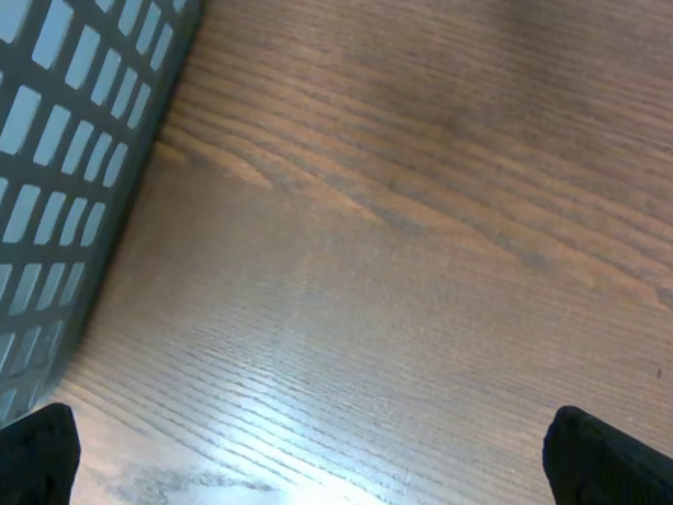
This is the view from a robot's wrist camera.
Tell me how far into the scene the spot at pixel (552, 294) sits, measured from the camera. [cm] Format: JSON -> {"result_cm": 30.4}
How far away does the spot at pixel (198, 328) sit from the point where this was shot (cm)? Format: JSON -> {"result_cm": 32.1}
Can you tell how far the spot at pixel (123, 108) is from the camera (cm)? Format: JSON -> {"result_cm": 28.0}
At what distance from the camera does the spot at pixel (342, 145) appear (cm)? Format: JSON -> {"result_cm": 32.0}
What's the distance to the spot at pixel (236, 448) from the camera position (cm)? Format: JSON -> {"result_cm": 31.4}
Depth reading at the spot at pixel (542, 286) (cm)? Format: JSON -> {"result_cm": 30.5}
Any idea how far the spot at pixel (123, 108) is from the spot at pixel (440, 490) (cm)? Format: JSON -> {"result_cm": 29.9}
